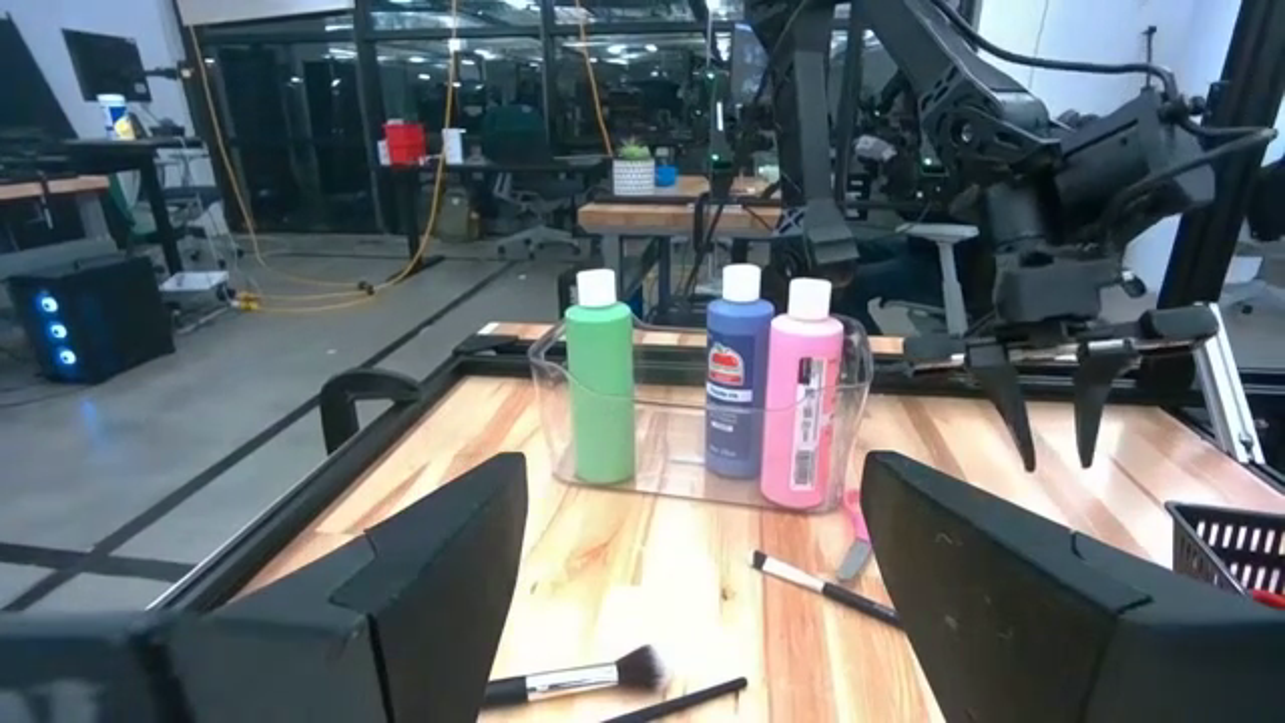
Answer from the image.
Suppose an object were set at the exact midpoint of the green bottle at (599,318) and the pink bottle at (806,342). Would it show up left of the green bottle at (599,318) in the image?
No.
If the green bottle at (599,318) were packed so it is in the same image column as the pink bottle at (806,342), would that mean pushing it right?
Yes.
